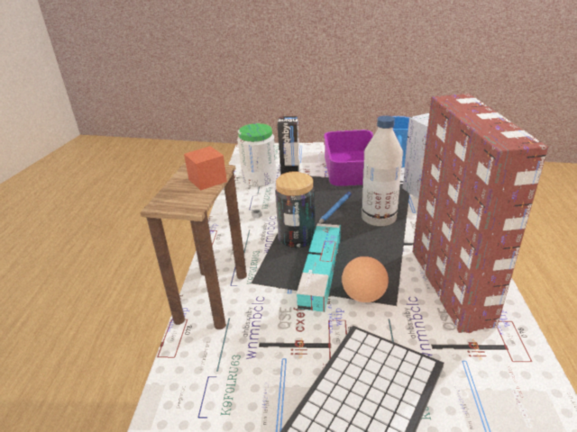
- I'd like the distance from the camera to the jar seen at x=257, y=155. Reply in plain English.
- Maybe 98.2cm.
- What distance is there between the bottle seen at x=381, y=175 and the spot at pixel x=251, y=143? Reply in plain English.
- ~30.4cm
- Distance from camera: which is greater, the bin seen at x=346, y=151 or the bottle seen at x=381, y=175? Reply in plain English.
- the bin
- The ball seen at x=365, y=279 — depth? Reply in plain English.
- Approximately 65.6cm.
